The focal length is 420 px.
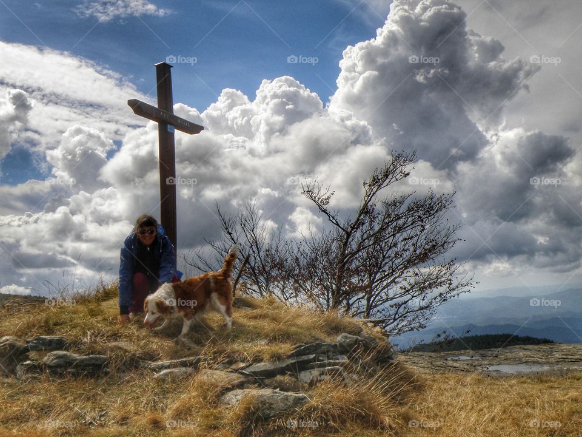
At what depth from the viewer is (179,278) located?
24.9 feet

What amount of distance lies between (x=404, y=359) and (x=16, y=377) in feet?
27.6

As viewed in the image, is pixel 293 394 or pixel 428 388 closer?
pixel 293 394

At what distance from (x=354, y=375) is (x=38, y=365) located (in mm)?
4618

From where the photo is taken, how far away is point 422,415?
609cm

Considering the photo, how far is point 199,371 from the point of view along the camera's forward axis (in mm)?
5809

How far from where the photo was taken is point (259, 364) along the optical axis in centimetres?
602

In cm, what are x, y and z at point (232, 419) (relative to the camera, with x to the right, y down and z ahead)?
(-67, 231, 484)

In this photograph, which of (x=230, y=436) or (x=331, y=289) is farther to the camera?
(x=331, y=289)

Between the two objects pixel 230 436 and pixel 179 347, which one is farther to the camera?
pixel 179 347

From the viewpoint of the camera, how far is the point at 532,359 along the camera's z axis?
1152cm

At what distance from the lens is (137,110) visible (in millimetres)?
7902

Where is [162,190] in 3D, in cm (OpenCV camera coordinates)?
(-257, -55, 842)

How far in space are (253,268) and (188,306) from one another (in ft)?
17.3

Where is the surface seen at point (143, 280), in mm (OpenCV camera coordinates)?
(-2502, 1053, 7141)

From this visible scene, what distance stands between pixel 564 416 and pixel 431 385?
2.09 m

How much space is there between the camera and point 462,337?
1453cm

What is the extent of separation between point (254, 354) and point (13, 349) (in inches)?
145

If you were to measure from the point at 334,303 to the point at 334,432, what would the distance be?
5687 millimetres

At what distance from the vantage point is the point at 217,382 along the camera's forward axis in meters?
5.44

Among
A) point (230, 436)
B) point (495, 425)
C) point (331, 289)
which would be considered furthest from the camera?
point (331, 289)

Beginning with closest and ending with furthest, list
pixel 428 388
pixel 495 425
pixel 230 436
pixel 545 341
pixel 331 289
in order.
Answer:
pixel 230 436 < pixel 495 425 < pixel 428 388 < pixel 331 289 < pixel 545 341

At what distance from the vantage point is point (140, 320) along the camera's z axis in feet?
23.1
